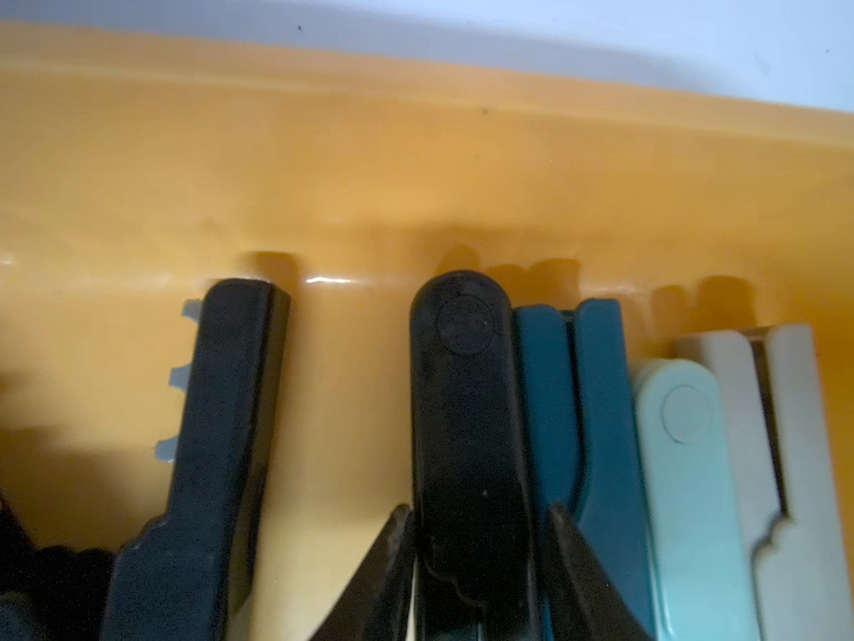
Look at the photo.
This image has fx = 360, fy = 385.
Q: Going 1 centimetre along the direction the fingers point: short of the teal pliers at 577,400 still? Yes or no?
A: yes
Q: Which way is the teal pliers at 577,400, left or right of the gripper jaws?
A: right
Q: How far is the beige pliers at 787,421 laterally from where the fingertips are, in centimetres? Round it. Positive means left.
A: -10
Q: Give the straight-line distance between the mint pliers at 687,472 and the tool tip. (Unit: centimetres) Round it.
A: 6
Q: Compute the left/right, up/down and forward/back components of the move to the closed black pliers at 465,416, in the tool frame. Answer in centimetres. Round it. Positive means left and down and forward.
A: (1, -2, 1)
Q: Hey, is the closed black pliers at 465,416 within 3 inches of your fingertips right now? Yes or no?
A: yes
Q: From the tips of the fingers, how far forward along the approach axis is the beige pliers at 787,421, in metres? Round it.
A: 0.03
